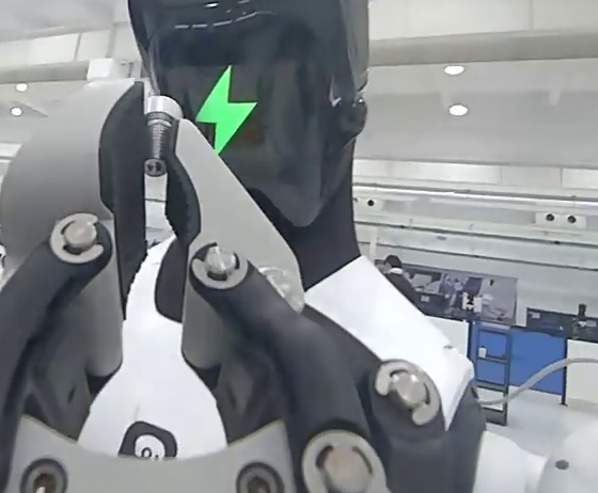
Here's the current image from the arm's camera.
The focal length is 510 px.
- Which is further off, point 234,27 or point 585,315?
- Point 585,315
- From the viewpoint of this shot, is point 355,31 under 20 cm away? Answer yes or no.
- No
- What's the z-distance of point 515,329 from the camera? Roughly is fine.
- About 789 cm
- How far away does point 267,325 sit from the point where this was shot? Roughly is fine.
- About 9 cm
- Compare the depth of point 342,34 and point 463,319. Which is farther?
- Point 463,319
